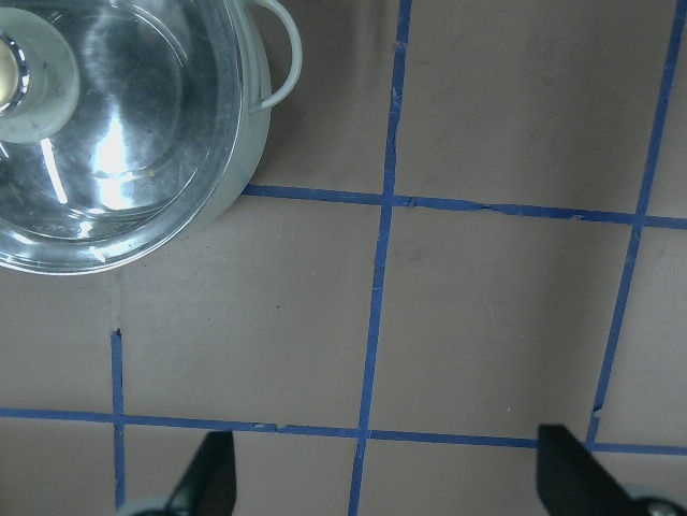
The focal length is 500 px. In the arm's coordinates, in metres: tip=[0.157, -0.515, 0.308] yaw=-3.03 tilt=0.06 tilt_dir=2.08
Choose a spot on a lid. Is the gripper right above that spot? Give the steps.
Lid: pixel (119, 140)
Going straight down, the gripper lands at: (351, 265)
Offset right in the picture ~ -0.178 m
Offset up in the picture ~ 0.115 m
Picture right, in the arm's axes = (cos(yaw), sin(yaw)) = (cos(-3.03), sin(-3.03)) = (-0.994, -0.111)
Picture up, in the arm's axes = (-sin(yaw), cos(yaw)) = (0.111, -0.994)
Move = offset right * picture right + offset up * picture up = -0.178 * (-0.994, -0.111) + 0.115 * (0.111, -0.994) = (0.190, -0.095) m
New position = tip + move = (0.157, -0.515) + (0.190, -0.095) = (0.347, -0.610) m
Length of the move = sqrt(0.190**2 + (-0.095)**2) = 0.212 m
Lined up (within 0.02 m)? 0.212 >= 0.02, so no
